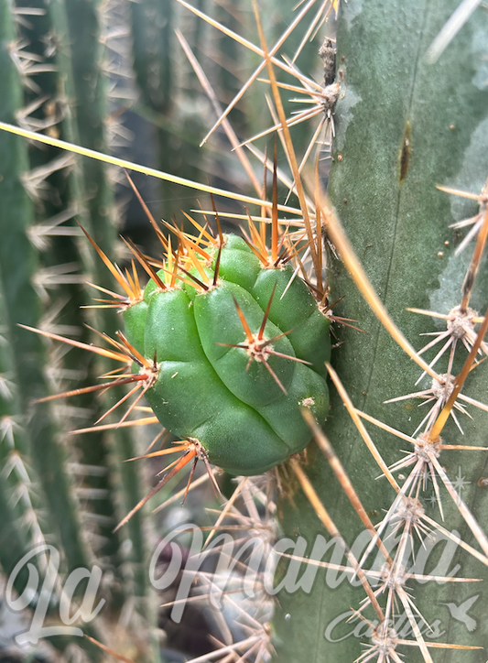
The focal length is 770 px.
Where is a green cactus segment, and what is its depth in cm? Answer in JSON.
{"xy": [228, 371], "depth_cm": 13.9}
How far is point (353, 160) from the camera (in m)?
0.147
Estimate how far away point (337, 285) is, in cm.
15.9
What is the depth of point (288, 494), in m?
0.179
